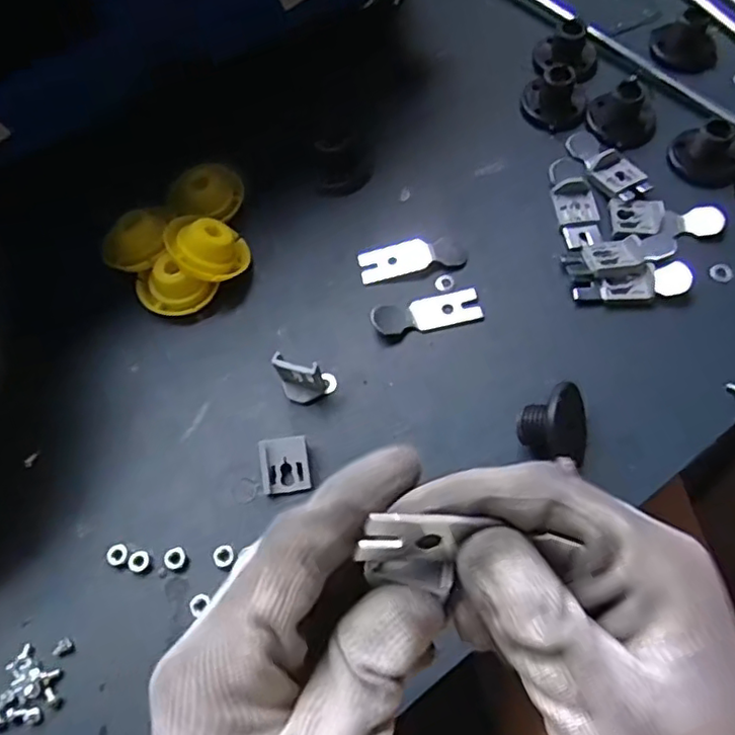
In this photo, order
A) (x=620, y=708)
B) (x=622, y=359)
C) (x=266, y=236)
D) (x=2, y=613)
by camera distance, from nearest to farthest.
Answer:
(x=620, y=708), (x=2, y=613), (x=622, y=359), (x=266, y=236)

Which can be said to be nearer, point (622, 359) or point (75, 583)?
point (75, 583)

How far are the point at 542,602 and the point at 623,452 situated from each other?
188mm

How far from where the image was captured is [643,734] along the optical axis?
153mm

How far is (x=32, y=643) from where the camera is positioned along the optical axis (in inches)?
11.77

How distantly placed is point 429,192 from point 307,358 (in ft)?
0.45

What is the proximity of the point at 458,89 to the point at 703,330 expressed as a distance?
0.23 meters

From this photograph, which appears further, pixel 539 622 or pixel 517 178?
pixel 517 178

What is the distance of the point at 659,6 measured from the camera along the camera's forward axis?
46.0 centimetres

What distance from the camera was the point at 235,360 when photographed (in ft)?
1.18

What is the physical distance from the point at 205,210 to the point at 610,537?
0.32m

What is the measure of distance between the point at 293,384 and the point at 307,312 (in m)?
0.05

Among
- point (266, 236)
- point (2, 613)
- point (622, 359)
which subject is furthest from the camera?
point (266, 236)

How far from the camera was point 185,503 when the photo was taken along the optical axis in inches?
12.84

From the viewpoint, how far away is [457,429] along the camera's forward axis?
1.114 feet

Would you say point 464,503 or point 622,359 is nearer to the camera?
point 464,503

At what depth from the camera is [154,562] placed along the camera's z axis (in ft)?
1.03

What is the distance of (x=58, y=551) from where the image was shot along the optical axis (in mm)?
322

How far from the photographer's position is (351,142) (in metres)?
0.42

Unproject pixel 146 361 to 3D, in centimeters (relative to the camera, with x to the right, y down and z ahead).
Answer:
(-12.8, -0.3, 36.4)

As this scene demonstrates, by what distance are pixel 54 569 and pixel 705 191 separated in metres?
0.43

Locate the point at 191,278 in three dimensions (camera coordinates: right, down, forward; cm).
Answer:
(-10.3, -5.2, 36.8)

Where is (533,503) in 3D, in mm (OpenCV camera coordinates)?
(43, 35, 163)
